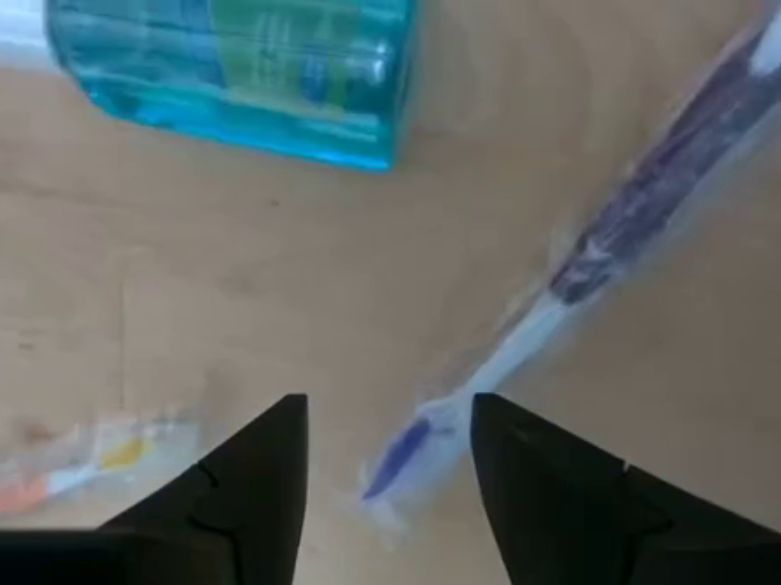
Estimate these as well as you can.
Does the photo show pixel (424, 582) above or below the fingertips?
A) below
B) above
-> A
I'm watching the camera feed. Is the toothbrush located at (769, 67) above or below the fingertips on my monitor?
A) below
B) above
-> B
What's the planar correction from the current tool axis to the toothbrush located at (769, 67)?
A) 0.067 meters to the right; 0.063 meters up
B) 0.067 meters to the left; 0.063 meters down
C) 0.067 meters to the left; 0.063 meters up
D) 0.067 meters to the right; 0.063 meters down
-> A
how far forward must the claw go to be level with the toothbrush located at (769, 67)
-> 0.013 meters
